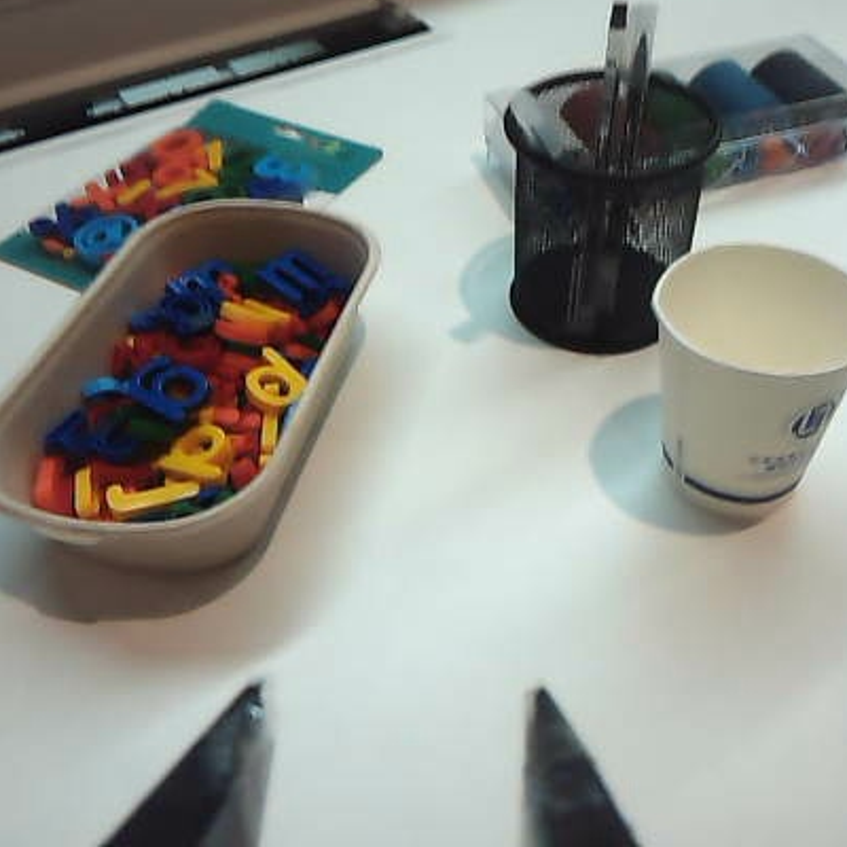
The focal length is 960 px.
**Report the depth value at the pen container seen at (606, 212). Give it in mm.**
384 millimetres

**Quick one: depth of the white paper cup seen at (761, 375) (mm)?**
300 millimetres

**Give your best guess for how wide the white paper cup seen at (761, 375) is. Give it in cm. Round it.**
7 centimetres

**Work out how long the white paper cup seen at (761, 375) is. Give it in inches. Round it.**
4 inches

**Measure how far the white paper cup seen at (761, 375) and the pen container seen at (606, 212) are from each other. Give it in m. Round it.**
0.11 metres

